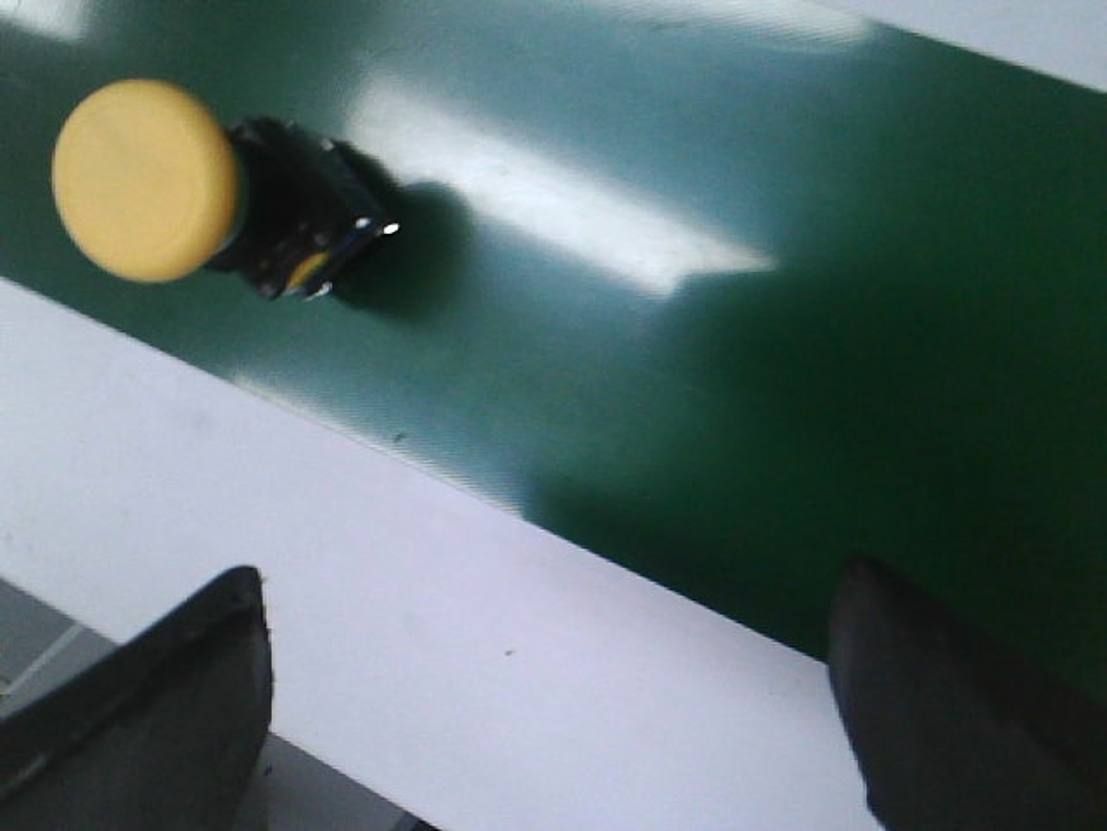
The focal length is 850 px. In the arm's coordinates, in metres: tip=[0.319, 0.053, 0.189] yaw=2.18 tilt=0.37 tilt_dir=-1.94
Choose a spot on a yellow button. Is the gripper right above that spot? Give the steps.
Yellow button: at (144, 160)
Where the gripper would land: (654, 495)
Gap right in the picture ≈ -0.077 m
Gap up in the picture ≈ 0.073 m
Picture right, in the arm's axes = (cos(yaw), sin(yaw)) = (cos(2.18), sin(2.18)) = (-0.572, 0.820)
Picture up, in the arm's axes = (-sin(yaw), cos(yaw)) = (-0.820, -0.572)
Move = gap right × picture right + gap up × picture up = -0.077 × (-0.572, 0.820) + 0.073 × (-0.820, -0.572) = (-0.016, -0.105) m
Goal = tip + move = (0.319, 0.053) + (-0.016, -0.105) = (0.303, -0.052) m
Distance to move = √((-0.016)² + (-0.105)²) = 0.106 m
Lined up (within 0.02 m)? 0.106 ≥ 0.02, so no
